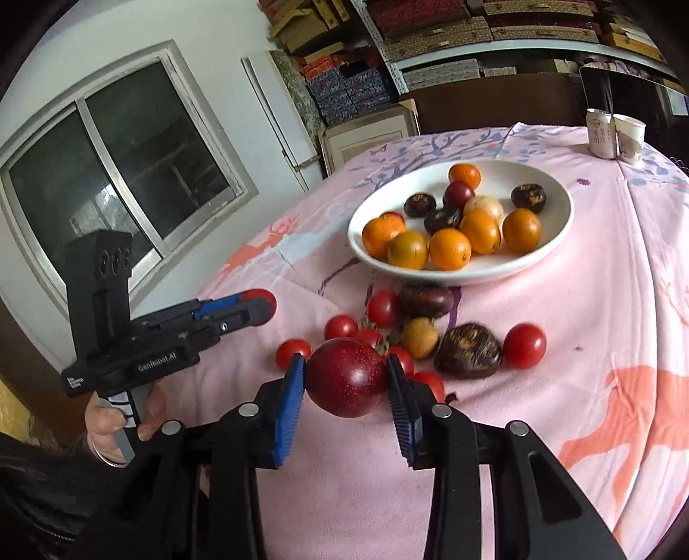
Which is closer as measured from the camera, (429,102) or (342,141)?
(429,102)

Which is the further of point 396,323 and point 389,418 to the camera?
point 396,323

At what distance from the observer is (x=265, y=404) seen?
0.082m

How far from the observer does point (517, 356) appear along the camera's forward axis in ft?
0.426

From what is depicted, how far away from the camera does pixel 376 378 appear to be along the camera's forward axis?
11.3cm

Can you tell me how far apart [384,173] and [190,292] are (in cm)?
104.2

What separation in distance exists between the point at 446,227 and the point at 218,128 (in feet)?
4.694

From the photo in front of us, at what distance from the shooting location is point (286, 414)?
7.9cm

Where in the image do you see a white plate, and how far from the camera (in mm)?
(560, 202), 195 mm

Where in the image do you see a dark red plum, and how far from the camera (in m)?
[345, 379], 0.110 m

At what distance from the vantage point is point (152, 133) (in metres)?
0.904

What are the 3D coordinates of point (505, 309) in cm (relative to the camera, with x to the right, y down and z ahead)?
(12.3, 1.2, 18.0)

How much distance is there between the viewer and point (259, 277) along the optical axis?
37.6 centimetres

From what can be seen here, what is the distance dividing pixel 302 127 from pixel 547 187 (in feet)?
5.272

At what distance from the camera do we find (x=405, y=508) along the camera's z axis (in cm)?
10.4

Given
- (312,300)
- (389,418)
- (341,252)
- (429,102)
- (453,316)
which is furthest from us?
(429,102)

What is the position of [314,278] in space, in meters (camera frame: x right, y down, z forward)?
(-0.039, -0.019, 0.323)

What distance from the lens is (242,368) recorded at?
0.247 meters

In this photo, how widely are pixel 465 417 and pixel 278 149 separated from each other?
5.379 ft
